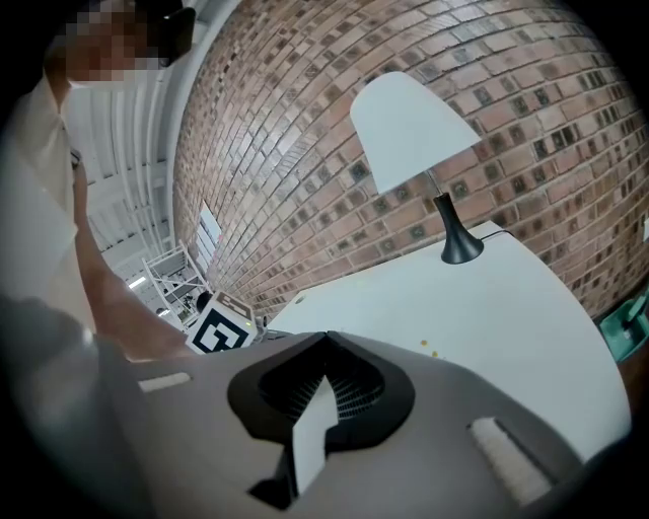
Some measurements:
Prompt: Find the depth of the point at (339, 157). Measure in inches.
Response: 16.1 inches

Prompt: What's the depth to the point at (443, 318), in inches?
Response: 7.1 inches

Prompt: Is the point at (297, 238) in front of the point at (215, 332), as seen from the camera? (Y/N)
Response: N

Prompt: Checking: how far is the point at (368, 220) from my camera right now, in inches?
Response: 18.1 inches

